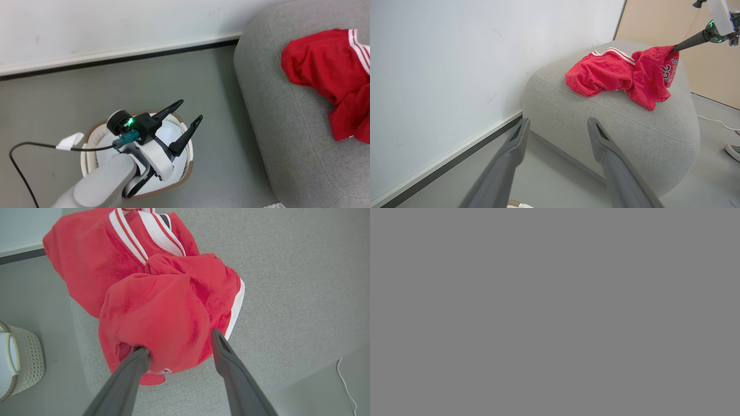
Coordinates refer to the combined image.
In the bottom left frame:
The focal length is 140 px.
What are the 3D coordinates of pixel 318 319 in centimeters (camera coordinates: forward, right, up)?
(24.8, 24.6, 0.7)

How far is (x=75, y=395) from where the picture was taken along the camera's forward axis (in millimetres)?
451

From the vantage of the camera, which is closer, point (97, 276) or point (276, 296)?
point (97, 276)

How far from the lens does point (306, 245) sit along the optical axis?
271 mm

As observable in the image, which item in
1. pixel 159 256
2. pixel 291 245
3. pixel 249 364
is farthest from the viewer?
pixel 291 245

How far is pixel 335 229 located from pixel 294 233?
128 millimetres

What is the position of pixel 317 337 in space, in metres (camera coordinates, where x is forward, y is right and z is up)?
(0.243, 0.239, -0.026)

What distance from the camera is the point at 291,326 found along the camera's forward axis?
0.783 ft

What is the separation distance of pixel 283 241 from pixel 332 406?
354 mm

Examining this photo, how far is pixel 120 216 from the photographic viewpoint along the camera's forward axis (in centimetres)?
12.4

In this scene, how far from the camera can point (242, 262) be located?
9.63 inches

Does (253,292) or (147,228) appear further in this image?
(253,292)

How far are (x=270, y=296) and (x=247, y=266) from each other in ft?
0.22

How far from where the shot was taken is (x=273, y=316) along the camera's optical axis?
237mm

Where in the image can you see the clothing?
(162, 309)

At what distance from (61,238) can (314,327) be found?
1.264ft

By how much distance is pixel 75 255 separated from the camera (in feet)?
0.44

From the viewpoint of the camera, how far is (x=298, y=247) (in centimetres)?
26.6
